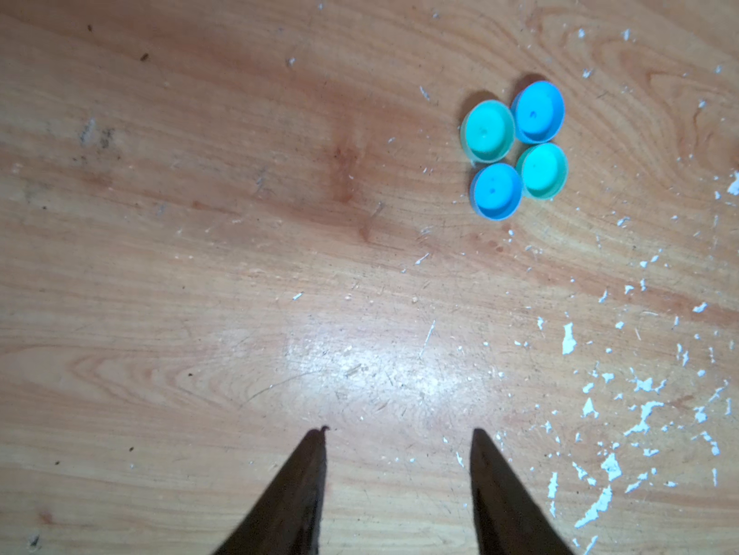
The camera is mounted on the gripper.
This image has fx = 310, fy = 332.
- Let me know whether the blue cap @ <495, 189> exceeds 1.5 centimeters in width. (Y/N)
- Y.
- distance from camera to the blue cap @ <495, 189>? Give it in cm. No need to be exact.
- Depth: 16 centimeters.
